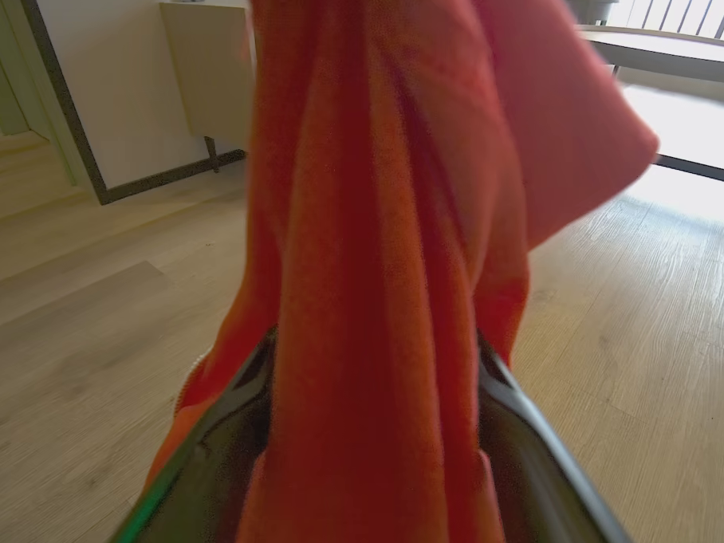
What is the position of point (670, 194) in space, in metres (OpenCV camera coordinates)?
(1.092, -0.271, 1.370)

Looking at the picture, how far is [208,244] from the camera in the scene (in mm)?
1083

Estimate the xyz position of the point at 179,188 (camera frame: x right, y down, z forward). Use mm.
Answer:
(-629, -285, 1371)

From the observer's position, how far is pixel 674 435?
633 millimetres

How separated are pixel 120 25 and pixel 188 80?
8.73 inches

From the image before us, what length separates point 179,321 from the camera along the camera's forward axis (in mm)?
847

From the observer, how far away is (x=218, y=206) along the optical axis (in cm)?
126.2

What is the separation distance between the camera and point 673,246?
1094 millimetres

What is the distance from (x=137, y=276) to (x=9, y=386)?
0.342 m

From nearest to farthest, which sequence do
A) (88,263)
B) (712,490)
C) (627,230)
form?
(712,490)
(88,263)
(627,230)

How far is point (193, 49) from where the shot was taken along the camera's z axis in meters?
1.178

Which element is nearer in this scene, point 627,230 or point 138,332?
point 138,332

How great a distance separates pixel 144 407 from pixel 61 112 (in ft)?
3.085

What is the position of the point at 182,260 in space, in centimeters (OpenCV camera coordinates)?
(-46.1, -2.8, 102.5)

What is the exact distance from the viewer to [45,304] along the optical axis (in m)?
0.885

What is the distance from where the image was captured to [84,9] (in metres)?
1.047

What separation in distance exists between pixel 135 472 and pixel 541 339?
2.460ft

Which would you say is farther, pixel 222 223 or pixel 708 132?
pixel 708 132

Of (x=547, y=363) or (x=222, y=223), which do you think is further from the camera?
(x=222, y=223)

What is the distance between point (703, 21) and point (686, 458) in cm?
345.5

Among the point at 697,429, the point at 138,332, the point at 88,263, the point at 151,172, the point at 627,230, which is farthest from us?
the point at 151,172

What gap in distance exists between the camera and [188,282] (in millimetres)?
953

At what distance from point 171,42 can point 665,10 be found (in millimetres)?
3374
